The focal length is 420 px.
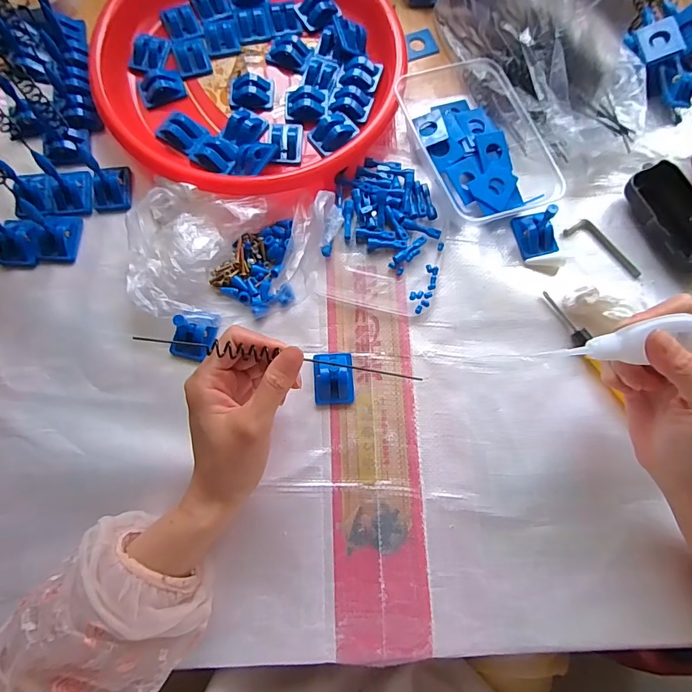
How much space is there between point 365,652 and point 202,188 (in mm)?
411

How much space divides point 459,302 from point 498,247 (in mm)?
75

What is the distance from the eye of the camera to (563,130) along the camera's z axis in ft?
1.35

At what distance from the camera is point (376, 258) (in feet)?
1.35

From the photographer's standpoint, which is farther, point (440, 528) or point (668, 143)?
point (668, 143)

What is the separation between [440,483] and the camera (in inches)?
13.92

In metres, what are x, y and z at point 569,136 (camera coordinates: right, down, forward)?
(0.211, -0.197, 0.411)

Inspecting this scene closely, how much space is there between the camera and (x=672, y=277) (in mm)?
411

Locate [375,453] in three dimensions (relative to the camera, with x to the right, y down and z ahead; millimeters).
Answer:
(26, 92, 357)

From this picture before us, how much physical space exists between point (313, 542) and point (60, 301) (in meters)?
0.31

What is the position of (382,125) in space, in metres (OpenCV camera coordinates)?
(0.035, -0.209, 0.413)

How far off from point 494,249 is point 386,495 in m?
0.25

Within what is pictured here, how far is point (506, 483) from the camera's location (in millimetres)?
359

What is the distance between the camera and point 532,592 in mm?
335

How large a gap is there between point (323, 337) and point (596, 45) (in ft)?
1.36

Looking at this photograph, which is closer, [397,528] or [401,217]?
[397,528]

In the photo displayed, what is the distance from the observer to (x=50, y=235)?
0.38 m

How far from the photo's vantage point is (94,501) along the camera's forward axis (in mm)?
337

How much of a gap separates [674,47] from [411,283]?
0.36 meters

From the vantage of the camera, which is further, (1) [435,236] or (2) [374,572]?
(1) [435,236]

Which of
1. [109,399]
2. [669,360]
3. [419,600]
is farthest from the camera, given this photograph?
[109,399]

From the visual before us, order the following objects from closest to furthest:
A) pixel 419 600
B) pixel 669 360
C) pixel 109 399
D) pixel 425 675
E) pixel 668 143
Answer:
pixel 669 360, pixel 419 600, pixel 109 399, pixel 425 675, pixel 668 143

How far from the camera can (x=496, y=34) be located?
1.388ft
